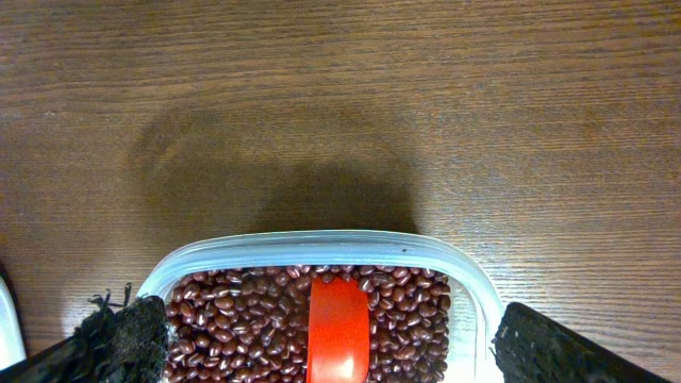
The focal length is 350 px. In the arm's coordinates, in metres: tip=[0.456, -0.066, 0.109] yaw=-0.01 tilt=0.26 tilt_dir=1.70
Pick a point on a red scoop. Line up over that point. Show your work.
Red scoop: pixel (338, 312)
Going straight down, the gripper lands at: (341, 258)
Error right in the picture ≈ -0.002 m
Error up in the picture ≈ -0.033 m
Picture right, in the arm's axes = (cos(yaw), sin(yaw)) = (cos(-0.01), sin(-0.01)) = (1.000, -0.010)
Picture up, in the arm's axes = (-sin(yaw), cos(yaw)) = (0.010, 1.000)
Move = error right × picture right + error up × picture up = -0.002 × (1.000, -0.010) + (-0.033) × (0.010, 1.000) = (-0.002, -0.033) m
Goal = tip + move = (0.456, -0.066) + (-0.002, -0.033) = (0.454, -0.099) m
Distance to move = √((-0.002)² + (-0.033)²) = 0.033 m
Lined up to begin with (within 0.02 m)? 0.033 ≥ 0.02, so no
